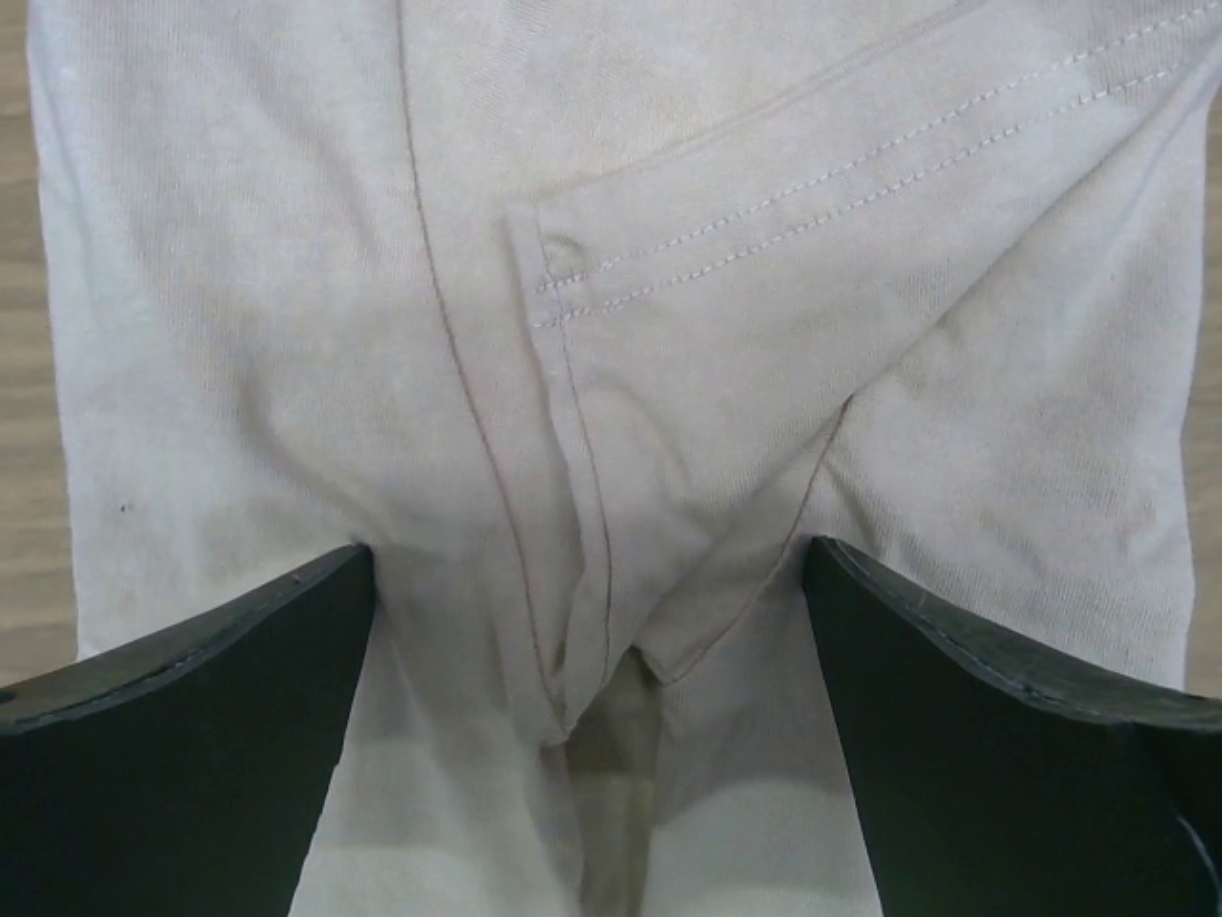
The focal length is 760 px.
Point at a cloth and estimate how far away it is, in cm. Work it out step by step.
Location: (569, 304)
Opposite edges: (67, 458), (1179, 458)
Size in the image = 1179 - 67 = 1112 px
Actual size ~ 22.3 cm
Distance = focal length * actual size / size in the image = 760 * 22.3 / 1112 = 15.2 cm
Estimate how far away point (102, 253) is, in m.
0.149
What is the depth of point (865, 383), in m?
0.144
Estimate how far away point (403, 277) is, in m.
0.148
